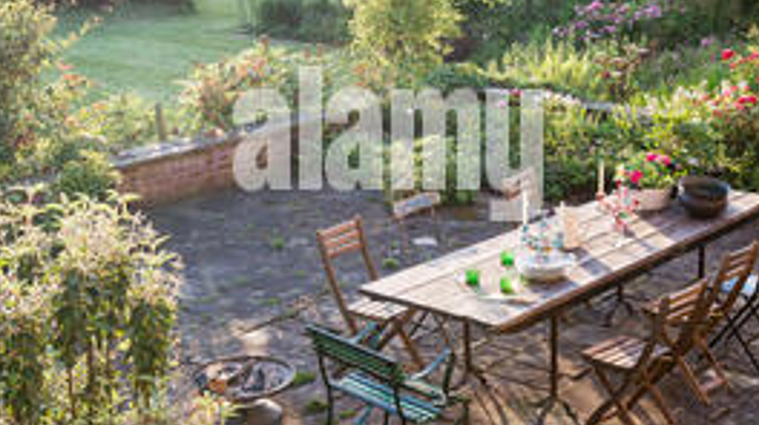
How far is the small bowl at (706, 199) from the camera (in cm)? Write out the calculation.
Edge pixels: (676, 196), (729, 196)
True size ≈ 31.6 cm
Apparent size = 729 − 676 = 53 px
Focal length ≈ 1080 px
Depth = focal length × true size / apparent size = 1080 × 31.6 / 53 = 643.9 cm
